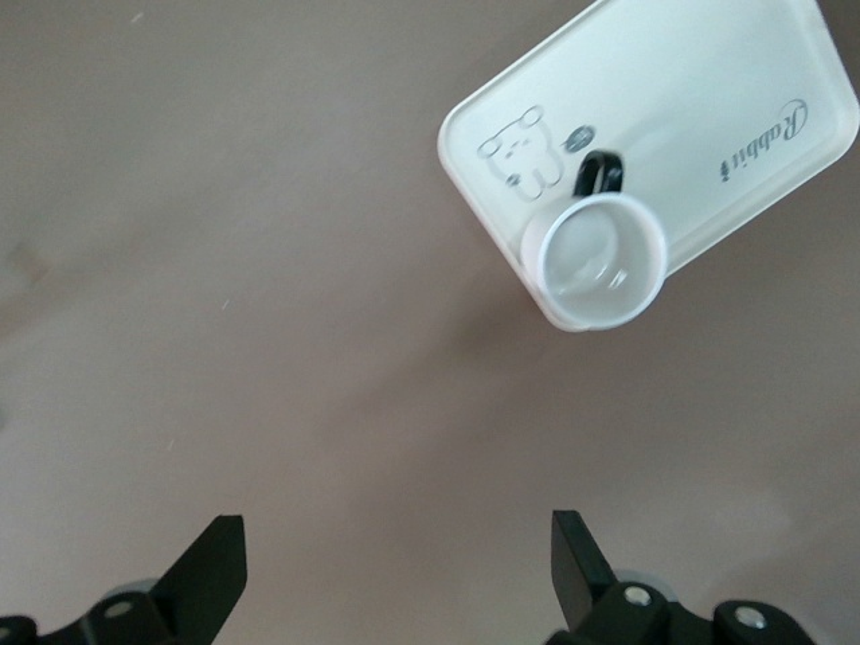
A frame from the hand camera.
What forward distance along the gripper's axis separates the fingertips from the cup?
30.0 centimeters.
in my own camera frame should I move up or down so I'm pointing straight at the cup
Up.
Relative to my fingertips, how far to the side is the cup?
Right 15.1 centimeters.
